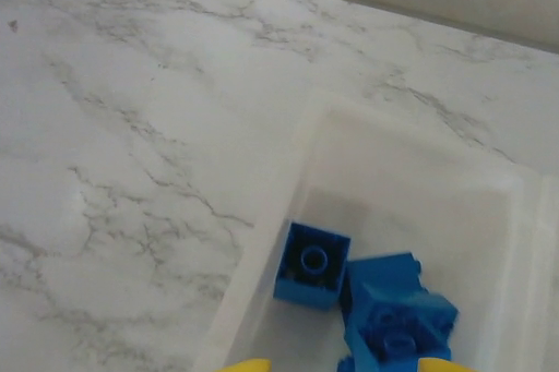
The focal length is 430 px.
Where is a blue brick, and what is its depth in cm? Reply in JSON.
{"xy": [313, 260], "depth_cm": 21.5}
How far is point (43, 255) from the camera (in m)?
0.230
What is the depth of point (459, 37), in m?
0.344
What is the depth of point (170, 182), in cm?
25.7
